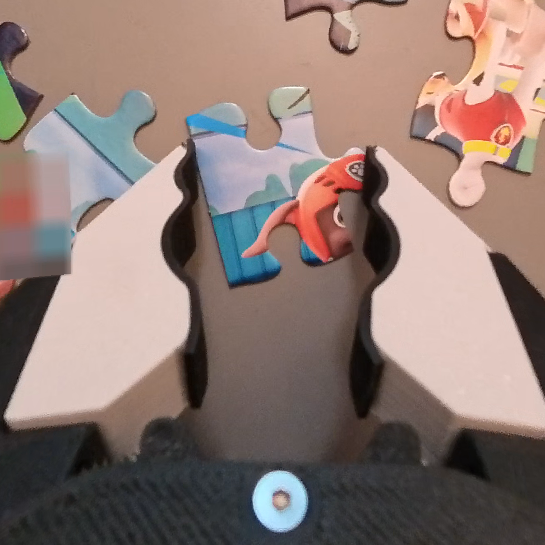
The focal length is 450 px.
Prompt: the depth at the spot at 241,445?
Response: 6.4 in

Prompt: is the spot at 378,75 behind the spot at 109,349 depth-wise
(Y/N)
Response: Y

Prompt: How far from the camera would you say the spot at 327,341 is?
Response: 6.2 in

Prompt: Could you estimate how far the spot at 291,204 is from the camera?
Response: 6.0 in

